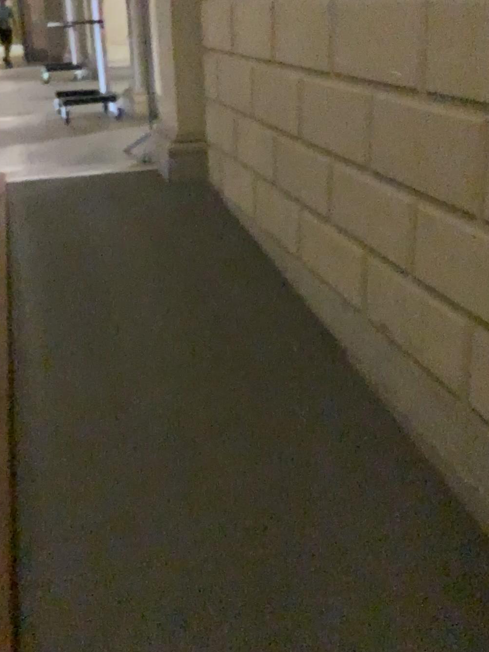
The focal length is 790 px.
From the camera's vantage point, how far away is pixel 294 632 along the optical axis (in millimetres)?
1874

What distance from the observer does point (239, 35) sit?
3.82 meters

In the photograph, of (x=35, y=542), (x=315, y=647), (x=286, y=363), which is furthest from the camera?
(x=286, y=363)

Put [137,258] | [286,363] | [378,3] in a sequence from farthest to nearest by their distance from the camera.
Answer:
[137,258]
[286,363]
[378,3]

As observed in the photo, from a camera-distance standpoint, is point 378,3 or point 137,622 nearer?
point 137,622

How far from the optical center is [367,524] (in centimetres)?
219

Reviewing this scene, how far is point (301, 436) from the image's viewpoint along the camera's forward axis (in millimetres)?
2540

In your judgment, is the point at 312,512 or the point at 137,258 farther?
the point at 137,258

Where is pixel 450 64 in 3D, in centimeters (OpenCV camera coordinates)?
(53, -67, 202)

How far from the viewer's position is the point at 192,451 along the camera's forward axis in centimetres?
248

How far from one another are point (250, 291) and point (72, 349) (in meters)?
0.87

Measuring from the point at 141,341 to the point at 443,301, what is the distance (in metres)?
1.28

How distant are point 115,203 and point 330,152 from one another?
1.94 meters

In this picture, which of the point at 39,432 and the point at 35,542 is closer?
the point at 35,542

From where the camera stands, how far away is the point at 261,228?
3896 mm

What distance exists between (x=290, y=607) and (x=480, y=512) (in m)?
0.58

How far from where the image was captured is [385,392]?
273cm

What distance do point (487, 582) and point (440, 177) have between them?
105cm

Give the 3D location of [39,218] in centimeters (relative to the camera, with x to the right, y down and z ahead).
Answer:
(-115, -60, 432)

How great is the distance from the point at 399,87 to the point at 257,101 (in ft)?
4.81

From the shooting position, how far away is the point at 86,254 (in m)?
3.85

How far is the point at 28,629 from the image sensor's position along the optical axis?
6.13ft

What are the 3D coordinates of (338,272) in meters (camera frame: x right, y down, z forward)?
(0.35, -0.20, 3.00)
